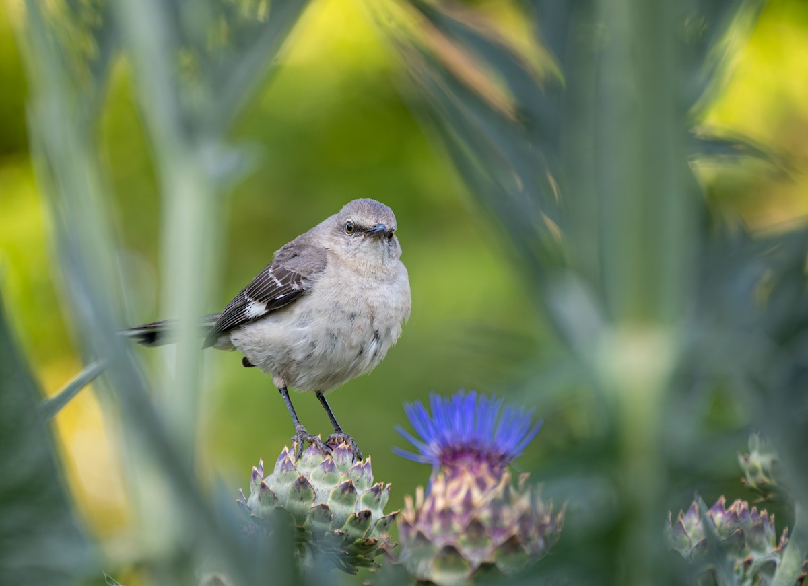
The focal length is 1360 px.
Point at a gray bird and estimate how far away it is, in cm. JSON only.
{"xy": [316, 308], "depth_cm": 68.1}
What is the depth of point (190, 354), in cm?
63.1
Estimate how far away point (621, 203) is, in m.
0.371
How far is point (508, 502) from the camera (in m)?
0.457
